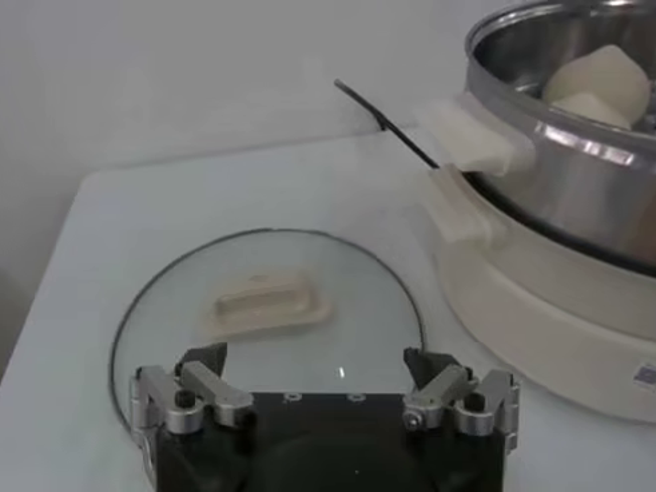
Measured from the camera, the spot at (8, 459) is thirteen inches away.
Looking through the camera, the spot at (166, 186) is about twenty-two inches away.
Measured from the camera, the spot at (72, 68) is twenty inches away.
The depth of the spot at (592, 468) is thirteen inches.
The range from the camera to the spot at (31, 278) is twenty-six inches.
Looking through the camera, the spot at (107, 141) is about twenty-three inches away.
